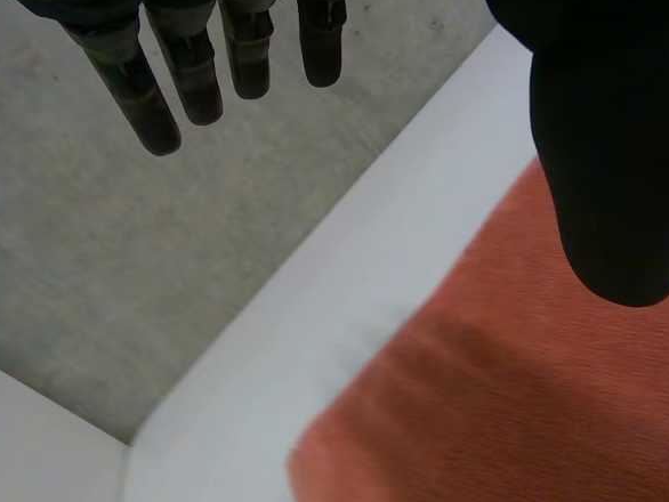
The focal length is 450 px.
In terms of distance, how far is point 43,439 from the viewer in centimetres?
51.0

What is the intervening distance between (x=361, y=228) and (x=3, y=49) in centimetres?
47.2

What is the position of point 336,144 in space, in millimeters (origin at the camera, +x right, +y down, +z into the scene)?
(3, -162, 680)

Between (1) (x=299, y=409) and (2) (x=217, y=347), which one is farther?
(2) (x=217, y=347)

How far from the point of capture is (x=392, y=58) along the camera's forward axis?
2.268 feet

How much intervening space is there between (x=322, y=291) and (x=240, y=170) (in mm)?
249

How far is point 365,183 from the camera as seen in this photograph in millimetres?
657

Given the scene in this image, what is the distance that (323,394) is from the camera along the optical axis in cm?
34.5

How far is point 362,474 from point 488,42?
679mm

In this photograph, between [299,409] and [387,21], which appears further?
[387,21]

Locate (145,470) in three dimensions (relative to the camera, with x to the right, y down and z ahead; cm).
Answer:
(-21.3, 24.8, 50.0)

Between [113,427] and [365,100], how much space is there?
1.973 ft

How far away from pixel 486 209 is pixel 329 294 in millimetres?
184

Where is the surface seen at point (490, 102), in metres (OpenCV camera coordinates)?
(0.179, -0.171, 0.513)

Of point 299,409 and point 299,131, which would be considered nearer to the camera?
point 299,409

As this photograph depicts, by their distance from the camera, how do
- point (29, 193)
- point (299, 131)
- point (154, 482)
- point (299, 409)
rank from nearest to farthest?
point (299, 409), point (154, 482), point (29, 193), point (299, 131)

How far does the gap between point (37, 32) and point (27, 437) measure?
47.4 cm

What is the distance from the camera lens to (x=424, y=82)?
2.347 feet

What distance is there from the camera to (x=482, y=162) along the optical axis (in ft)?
1.387

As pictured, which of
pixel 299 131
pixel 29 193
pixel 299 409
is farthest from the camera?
pixel 299 131

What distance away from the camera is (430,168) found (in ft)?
1.656

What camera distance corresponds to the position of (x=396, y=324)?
34.0 cm

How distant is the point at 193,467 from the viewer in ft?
1.359
